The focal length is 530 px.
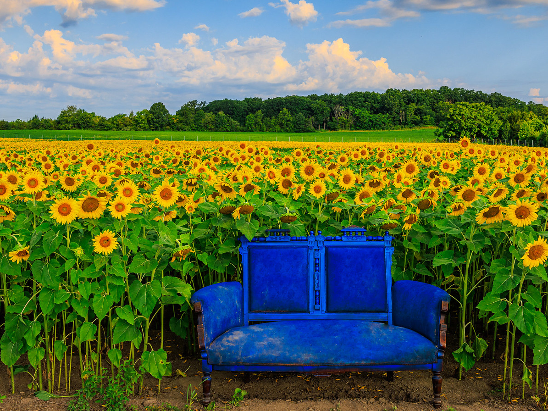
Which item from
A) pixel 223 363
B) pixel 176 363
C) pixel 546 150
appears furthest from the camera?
pixel 546 150

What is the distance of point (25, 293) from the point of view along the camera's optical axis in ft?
15.1

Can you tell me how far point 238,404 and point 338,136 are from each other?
246 feet

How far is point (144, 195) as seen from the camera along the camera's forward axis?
4.94m

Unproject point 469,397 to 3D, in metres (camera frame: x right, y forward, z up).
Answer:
(1.57, 4.11, -1.54)

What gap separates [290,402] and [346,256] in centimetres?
124

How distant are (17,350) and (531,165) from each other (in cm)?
508

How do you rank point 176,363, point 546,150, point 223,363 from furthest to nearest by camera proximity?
1. point 546,150
2. point 176,363
3. point 223,363

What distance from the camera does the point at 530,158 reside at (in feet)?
26.8

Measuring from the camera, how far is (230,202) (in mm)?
4925

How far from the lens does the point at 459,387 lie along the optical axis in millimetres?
4261

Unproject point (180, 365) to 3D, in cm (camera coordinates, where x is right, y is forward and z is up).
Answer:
(-81, 489, -142)

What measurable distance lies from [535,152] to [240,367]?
13830 mm

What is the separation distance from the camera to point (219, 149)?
41.7ft

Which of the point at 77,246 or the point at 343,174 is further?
the point at 343,174

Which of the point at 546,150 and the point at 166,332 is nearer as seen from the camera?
the point at 166,332

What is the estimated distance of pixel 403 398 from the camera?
13.6 feet

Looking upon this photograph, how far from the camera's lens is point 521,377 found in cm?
430

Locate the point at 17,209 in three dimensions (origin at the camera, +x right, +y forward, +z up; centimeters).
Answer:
(-221, 491, -2)

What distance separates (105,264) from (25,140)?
5073cm

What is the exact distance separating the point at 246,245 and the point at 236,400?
123 cm

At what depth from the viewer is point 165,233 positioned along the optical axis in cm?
413
